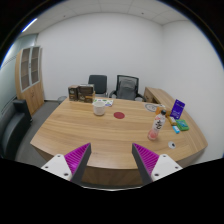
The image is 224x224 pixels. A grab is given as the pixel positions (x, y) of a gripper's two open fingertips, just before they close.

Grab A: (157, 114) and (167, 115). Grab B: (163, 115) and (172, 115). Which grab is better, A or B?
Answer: A

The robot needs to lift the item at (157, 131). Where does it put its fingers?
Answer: [[156, 112], [167, 119]]

